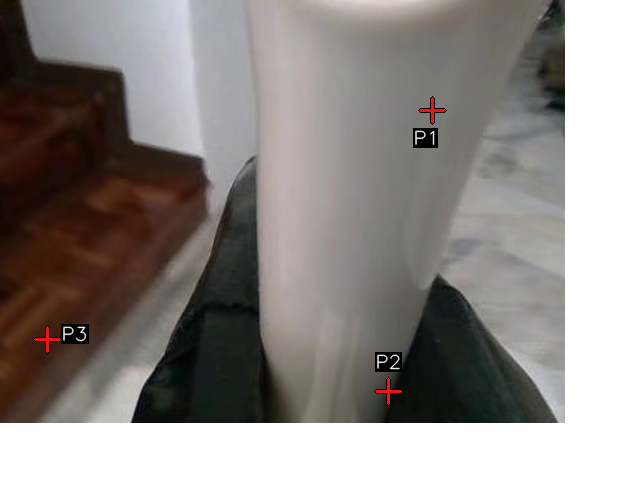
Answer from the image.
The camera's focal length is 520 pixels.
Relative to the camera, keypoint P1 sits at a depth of 0.060 m.
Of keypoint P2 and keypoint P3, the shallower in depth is keypoint P2.
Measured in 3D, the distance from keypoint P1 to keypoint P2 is 0.040 m.
